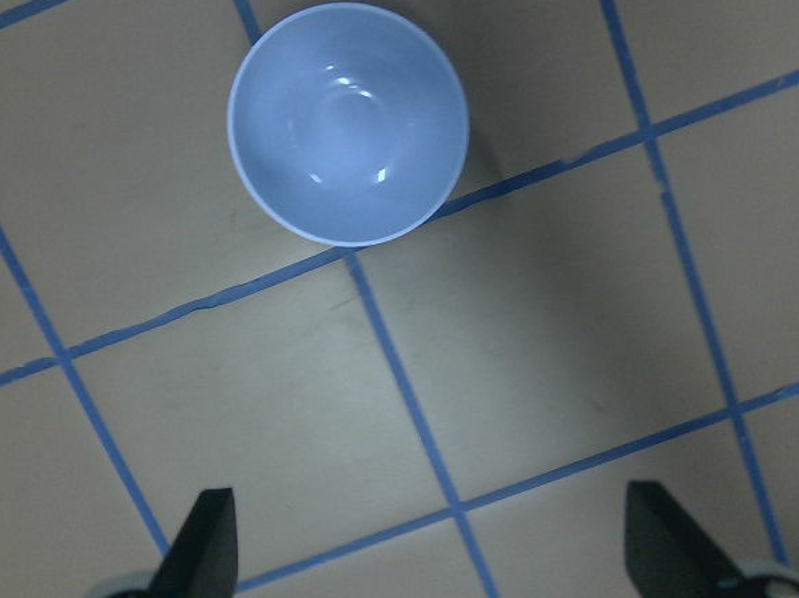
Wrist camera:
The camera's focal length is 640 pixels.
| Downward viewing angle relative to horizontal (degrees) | 76 |
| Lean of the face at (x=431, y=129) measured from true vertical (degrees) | 28 |
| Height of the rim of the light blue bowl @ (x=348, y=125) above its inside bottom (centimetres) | 6.3 |
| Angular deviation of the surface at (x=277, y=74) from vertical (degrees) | 27 |
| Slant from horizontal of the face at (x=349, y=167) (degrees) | 6 |
